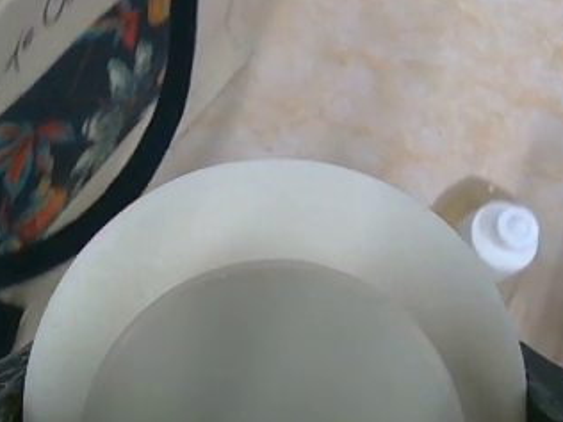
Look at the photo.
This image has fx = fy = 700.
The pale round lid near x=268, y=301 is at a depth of 0.088 metres.
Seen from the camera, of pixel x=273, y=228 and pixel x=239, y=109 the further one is pixel x=239, y=109.
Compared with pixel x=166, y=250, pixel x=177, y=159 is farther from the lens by 0.364 metres.
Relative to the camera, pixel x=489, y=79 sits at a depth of 0.518 metres.
